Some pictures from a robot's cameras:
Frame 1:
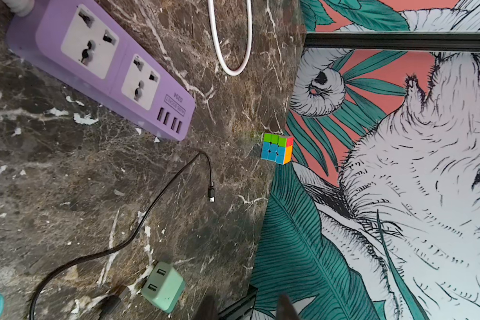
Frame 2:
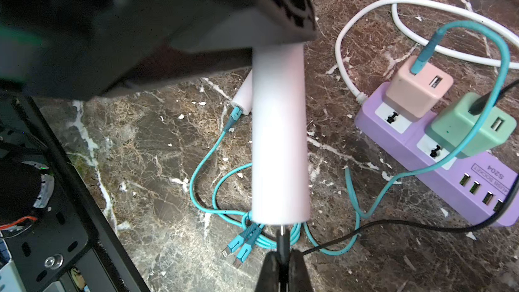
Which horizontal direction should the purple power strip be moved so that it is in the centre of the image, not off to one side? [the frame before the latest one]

Right.

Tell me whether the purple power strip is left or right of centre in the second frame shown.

Right.

